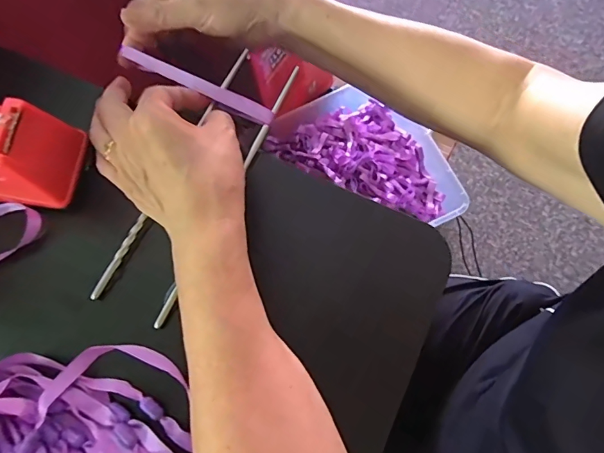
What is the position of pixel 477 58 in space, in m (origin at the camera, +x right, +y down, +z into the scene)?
(0.145, -0.139, 0.336)

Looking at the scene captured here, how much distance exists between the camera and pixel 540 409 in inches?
10.23

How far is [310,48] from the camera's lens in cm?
37.4

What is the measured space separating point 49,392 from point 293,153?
54.8cm

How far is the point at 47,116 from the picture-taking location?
0.301 metres

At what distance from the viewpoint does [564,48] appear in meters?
1.247

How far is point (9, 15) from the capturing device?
0.504m

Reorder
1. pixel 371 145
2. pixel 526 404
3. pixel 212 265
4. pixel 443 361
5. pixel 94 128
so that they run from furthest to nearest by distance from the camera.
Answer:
pixel 371 145 → pixel 443 361 → pixel 94 128 → pixel 526 404 → pixel 212 265

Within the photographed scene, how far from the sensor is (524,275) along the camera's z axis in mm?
1047

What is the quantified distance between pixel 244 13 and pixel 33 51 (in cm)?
31.4

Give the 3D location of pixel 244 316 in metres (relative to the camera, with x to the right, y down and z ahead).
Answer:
(-0.033, 0.053, 0.253)

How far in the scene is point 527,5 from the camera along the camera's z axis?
129.3 centimetres

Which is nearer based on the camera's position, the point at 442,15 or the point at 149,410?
the point at 149,410

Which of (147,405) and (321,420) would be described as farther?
(147,405)

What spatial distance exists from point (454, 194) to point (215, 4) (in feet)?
1.671

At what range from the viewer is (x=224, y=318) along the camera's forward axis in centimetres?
24.2

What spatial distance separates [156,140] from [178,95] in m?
0.067

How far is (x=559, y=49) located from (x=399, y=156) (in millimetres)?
912

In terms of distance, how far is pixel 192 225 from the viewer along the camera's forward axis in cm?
26.7

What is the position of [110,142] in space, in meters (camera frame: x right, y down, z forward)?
(-0.134, -0.060, 0.311)

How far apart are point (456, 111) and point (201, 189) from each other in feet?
0.733

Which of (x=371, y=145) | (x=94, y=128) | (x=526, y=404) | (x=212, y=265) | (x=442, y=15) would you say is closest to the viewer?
(x=212, y=265)

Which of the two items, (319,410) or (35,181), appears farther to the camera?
(35,181)
